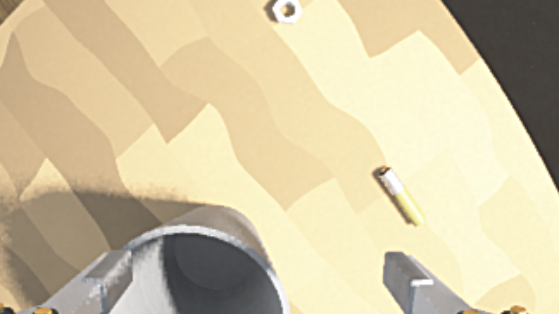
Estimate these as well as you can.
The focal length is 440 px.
From the end effector fingertips to the battery near (x=402, y=195) it is 15 cm.
The cup near (x=199, y=307) lies to the gripper's left.
The arm brings its fingertips to the nut near (x=287, y=2) by translating the gripper 2 cm right, 13 cm up and 13 cm forward.
Straight-line range from the fingertips to point (x=173, y=78): 16 cm.
With the gripper as reference, point (x=464, y=164) sits to the right.
The fingertips would draw level with the cup near (x=199, y=307) after a forward move of 10 cm.
For the fingers to point right at the cup near (x=199, y=307), the wrist-cam view says move down.
